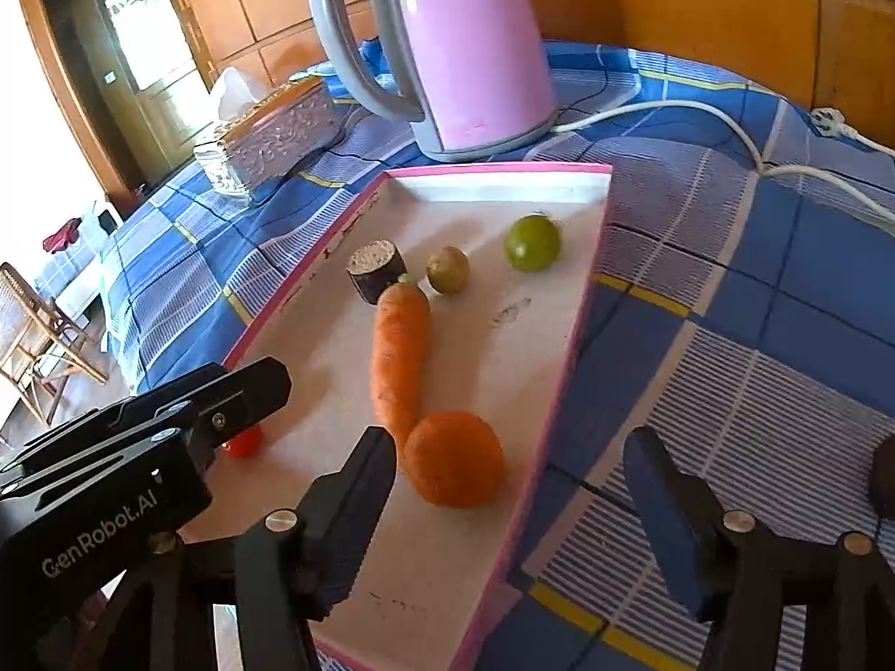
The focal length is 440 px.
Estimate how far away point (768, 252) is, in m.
0.238
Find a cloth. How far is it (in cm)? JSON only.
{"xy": [758, 320], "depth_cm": 21.0}
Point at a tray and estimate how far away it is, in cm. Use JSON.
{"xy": [412, 624], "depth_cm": 13.7}
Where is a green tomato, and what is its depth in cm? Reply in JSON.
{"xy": [531, 240], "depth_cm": 23.9}
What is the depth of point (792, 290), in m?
0.218
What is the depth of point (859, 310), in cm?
19.8
